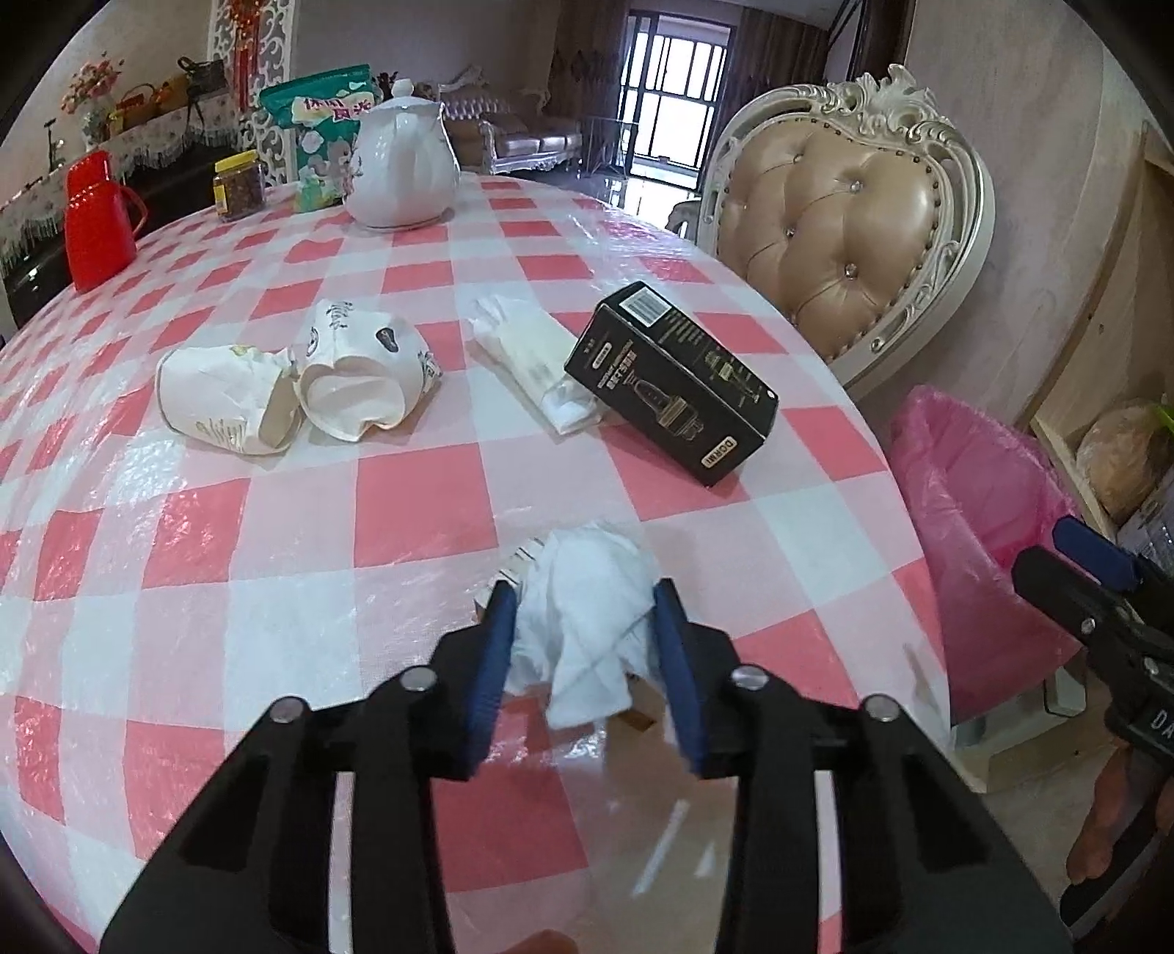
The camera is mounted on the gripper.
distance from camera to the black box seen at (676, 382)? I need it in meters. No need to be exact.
Roughly 0.17 m
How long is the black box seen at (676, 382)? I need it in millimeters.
Roughly 84 mm
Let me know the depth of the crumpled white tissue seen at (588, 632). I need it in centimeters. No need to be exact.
Roughly 10 cm
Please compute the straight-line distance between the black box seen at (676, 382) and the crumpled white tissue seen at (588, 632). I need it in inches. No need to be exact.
Roughly 4 in
